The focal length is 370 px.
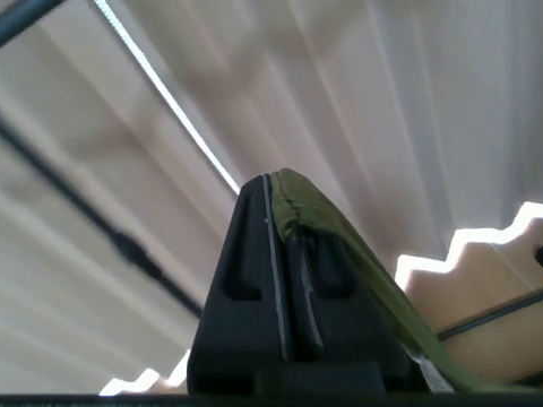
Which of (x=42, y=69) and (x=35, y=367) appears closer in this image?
(x=42, y=69)

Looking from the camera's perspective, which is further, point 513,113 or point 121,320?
point 121,320

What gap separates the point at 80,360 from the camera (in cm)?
119.0

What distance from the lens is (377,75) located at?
2.334 ft

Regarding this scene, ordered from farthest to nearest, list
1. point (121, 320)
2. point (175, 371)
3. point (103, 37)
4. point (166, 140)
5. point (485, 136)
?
point (175, 371), point (121, 320), point (485, 136), point (166, 140), point (103, 37)

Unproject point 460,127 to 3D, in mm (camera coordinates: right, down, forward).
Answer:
(415, -169, 845)

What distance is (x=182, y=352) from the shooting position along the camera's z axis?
4.144ft

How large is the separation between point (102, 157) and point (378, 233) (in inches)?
28.27

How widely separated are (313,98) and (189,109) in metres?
0.241

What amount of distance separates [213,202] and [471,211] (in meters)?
0.709

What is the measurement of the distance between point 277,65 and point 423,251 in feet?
2.425

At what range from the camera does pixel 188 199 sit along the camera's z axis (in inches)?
33.89

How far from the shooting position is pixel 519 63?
2.502 feet

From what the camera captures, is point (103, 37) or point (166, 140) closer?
point (103, 37)

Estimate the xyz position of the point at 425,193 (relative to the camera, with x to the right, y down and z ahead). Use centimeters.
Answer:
(37.4, -2.4, 93.1)

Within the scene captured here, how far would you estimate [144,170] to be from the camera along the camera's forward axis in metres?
0.771

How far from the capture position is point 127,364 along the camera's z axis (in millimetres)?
1253

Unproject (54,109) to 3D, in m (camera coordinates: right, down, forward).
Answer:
(-0.383, -0.168, 0.628)

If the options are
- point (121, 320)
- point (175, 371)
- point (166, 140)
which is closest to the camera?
point (166, 140)

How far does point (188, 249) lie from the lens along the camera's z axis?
919mm

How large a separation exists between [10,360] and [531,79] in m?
1.585

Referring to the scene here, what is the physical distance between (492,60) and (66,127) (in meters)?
0.818

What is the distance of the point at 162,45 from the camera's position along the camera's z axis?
0.592 meters
